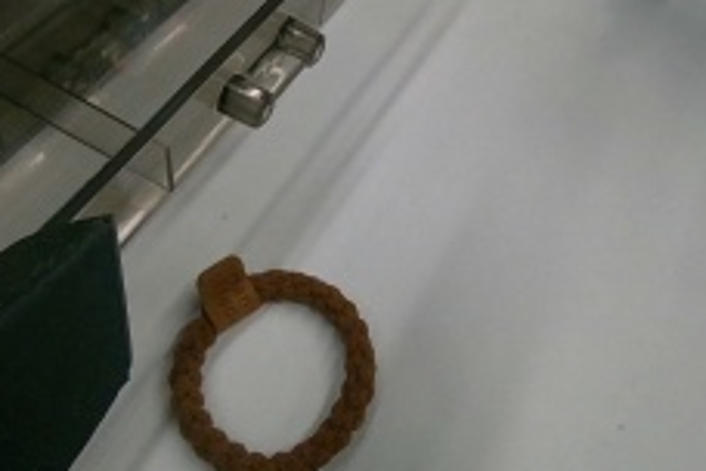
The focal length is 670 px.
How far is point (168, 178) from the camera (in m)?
0.156
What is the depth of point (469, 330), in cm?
19.2
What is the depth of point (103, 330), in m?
0.080
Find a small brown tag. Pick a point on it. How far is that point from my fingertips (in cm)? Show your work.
Where the fingertips would meet: at (450, 240), depth ≈ 11.4 cm
Small brown tag: at (230, 299), depth ≈ 17.4 cm
Forward = object depth - fingertip depth = 17.4 - 11.4 = 6.0 cm
Right of the fingertips ≈ -5.2 cm
Down from the fingertips ≈ 1.9 cm
Straight-line distance = √(forward² + right² + down²) = √(6.0² + (-5.2)² + 1.9²) = 8.2 cm
